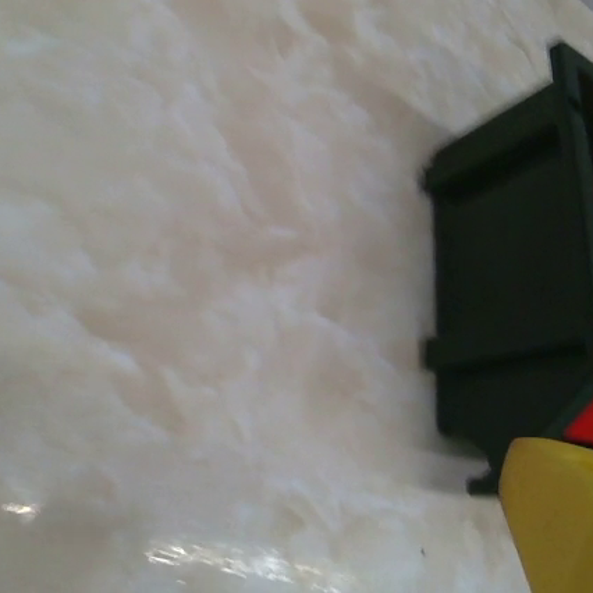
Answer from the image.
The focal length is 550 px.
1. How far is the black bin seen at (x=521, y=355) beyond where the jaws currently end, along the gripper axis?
Approximately 0.094 m.
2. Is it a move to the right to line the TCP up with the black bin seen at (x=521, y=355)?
Yep.
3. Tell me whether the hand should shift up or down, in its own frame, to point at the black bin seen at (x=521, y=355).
Down.
